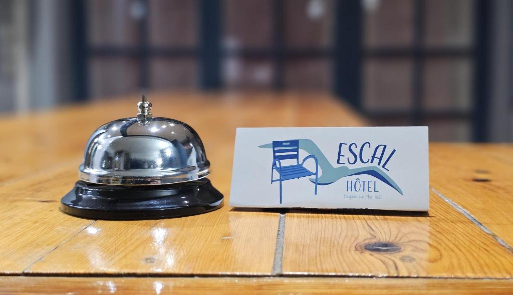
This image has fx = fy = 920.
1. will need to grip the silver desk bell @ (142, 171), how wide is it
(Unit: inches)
Just about 3.1 in.
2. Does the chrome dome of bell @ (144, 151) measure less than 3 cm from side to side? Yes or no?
no
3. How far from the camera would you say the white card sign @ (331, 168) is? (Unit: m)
I'd say 0.491 m.
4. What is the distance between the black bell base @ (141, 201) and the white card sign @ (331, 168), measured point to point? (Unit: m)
Somewhere around 0.102 m.
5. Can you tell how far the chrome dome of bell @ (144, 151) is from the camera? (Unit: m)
The camera is 0.482 m from the chrome dome of bell @ (144, 151).
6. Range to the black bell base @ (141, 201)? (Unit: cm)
Estimated at 47.7 cm.
